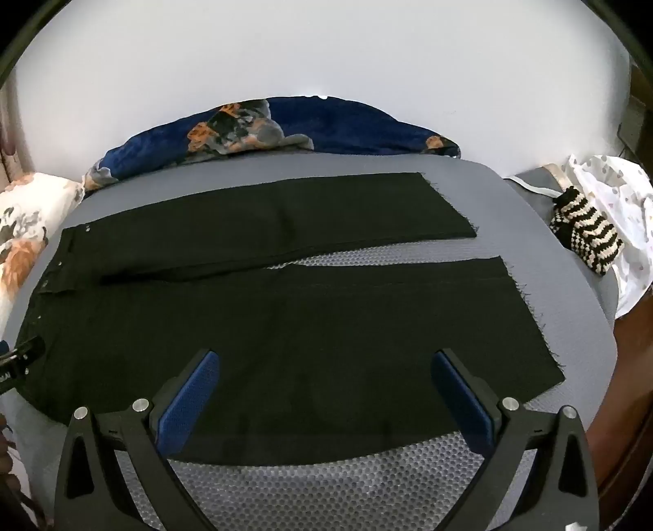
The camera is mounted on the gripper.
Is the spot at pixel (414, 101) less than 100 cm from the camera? Yes.
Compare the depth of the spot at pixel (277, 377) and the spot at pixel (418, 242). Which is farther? The spot at pixel (418, 242).
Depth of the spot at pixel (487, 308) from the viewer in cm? Roughly 23 cm.
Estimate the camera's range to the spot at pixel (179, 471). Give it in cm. Roughly 12 cm.
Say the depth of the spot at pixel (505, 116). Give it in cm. Roughly 49 cm.
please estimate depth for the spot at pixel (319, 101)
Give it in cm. Roughly 46 cm.
